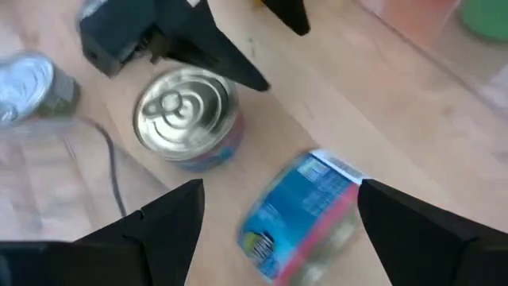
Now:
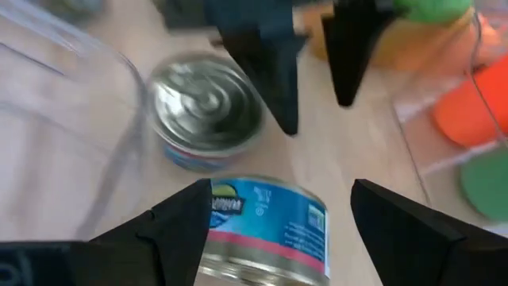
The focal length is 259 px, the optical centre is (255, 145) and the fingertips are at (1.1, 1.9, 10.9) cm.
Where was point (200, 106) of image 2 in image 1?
[181, 115]
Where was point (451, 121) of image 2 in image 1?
out of view
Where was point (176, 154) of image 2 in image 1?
[189, 165]
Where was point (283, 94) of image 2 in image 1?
[228, 62]
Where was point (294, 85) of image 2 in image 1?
[230, 48]
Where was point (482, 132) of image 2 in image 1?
out of view
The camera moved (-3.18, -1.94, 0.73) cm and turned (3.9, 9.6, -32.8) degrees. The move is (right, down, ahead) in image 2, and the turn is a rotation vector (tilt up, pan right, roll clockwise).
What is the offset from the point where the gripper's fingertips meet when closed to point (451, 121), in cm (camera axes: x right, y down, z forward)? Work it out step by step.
Same point in image 1: out of view, so can't triangulate
Estimated depth ≈ 26.6 cm
Right of the camera ≈ 20.5 cm
Down from the camera ≈ -2.5 cm
From the fingertips = (right, down, depth) - fingertips = (20.5, -2.5, 26.6) - (1.1, 1.9, 10.9) = (19.4, -4.4, 15.7) cm
Would closing now pinch that exact spot? no
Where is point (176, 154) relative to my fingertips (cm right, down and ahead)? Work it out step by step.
Same point in image 1: (189, 165)
Lens distortion: small
Corrected for the turn = (189, 165) rotated by (-3.9, -9.6, 32.8) degrees = (137, 129)
Parallax in x = 137 - 176 = -39 px
Pixels from centre = 137 - 255 = -118 px
Depth = (focal length · move right - pixels from centre · move ahead) / parallax = (259 · (-3.18) - (-118) · 0.73) / (-39) = (-823.62 - (-86.14)) / (-39) = -737.48 / (-39) = 18.9 cm
Right of the camera = (x - centre x) · depth / focal length = (176 - 255) · 18.9 / 259 = -5.8 cm
Down from the camera = (y - centre y) · depth / focal length = (154 - 145) · 18.9 / 259 = 0.7 cm
From the fingertips = (right, down, depth) - fingertips = (-5.8, 0.7, 18.9) - (1.1, 1.9, 10.9) = (-6.9, -1.2, 8.0) cm
Would closing now pinch that exact spot? no
